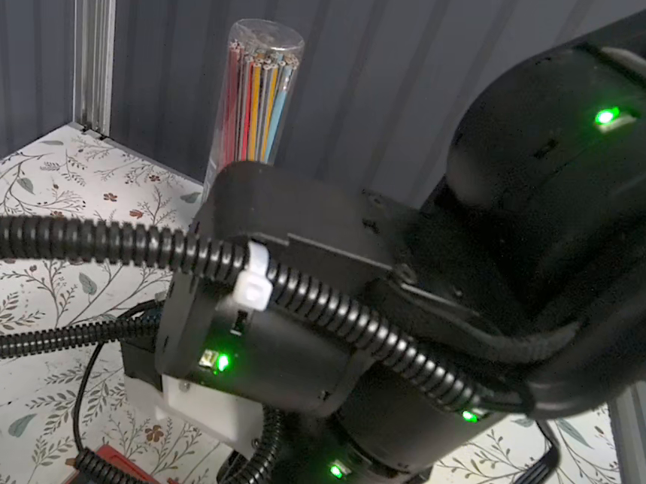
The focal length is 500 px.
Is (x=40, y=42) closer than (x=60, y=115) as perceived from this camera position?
Yes

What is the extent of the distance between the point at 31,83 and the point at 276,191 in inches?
23.27

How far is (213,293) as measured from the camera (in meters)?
0.128

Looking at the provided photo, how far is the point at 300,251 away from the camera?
13.5cm

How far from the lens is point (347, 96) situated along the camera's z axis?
2.059 ft

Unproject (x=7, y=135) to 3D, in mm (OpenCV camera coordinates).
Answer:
(-388, -127, 579)

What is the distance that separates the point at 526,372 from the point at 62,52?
683 millimetres

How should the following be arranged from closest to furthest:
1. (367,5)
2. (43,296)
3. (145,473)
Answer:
(145,473), (43,296), (367,5)

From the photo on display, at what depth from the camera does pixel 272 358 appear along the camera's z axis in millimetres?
139

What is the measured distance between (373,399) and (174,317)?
7.1 centimetres

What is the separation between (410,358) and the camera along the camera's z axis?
0.450 feet

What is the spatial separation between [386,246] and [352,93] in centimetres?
49.7

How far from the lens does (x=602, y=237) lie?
133 mm

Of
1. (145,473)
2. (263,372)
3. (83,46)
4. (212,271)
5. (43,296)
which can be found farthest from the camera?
(83,46)

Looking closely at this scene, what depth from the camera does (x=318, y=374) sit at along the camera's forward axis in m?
0.146

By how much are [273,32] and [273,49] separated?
29 mm

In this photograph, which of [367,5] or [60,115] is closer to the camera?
[367,5]

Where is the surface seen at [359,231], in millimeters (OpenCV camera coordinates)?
(9, -2, 154)

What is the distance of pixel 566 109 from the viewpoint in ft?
0.500

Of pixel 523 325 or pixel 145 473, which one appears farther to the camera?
pixel 145 473

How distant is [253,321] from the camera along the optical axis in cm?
13.4

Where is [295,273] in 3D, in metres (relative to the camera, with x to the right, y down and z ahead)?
(-0.008, 0.008, 0.128)

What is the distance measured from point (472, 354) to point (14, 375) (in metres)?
0.345
